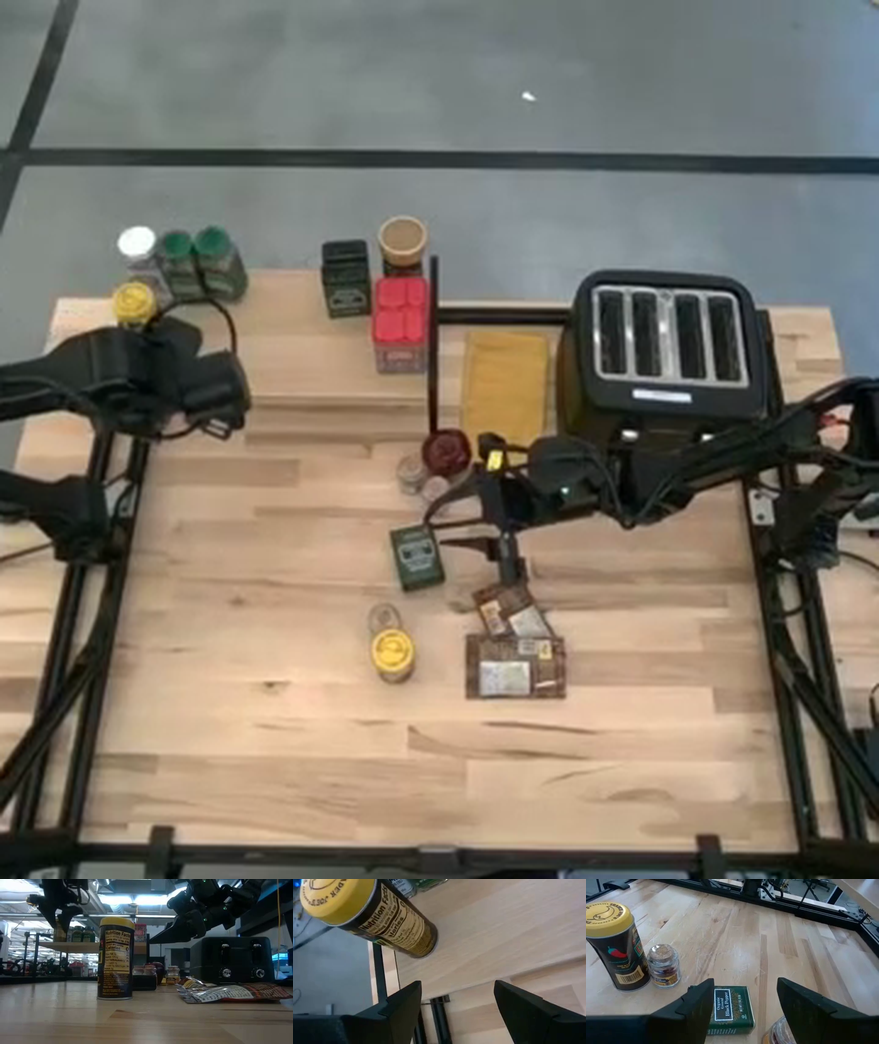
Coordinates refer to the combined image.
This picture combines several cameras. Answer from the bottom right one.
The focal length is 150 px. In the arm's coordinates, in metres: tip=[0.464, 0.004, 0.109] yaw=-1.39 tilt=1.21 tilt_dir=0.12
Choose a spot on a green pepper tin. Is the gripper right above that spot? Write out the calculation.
Green pepper tin: pixel (730, 1009)
Spot straight below the gripper: (724, 1042)
Error right in the image ≈ 0.002 m
Error up in the image ≈ 0.025 m
Image right, in the arm's axes = (cos(yaw), sin(yaw)) = (cos(-1.39), sin(-1.39)) = (0.180, -0.984)
Image up, in the arm's axes = (-sin(yaw), cos(yaw)) = (0.984, 0.180)
Move = error right * image right + error up * image up = 0.002 * (0.180, -0.984) + 0.025 * (0.984, 0.180) = (0.025, 0.003) m
Target = tip + move = (0.464, 0.004) + (0.025, 0.003) = (0.489, 0.007) m
Distance to move = sqrt(0.025^2 + 0.003^2) = 0.025 m
Lined up (within 0.02 m)? 0.025 >= 0.02, so no
